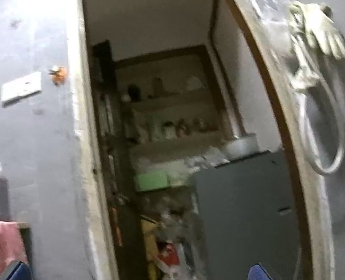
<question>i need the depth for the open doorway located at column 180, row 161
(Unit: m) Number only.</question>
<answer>2.162</answer>
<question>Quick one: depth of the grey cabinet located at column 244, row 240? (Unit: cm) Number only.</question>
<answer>105.3</answer>
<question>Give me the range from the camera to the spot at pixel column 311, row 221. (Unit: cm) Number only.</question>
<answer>75.6</answer>
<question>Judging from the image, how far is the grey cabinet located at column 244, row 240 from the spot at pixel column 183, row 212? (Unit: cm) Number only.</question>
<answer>61.0</answer>
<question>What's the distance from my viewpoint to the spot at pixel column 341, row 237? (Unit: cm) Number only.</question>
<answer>69.3</answer>
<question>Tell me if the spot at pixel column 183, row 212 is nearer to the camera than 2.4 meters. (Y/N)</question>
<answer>Y</answer>
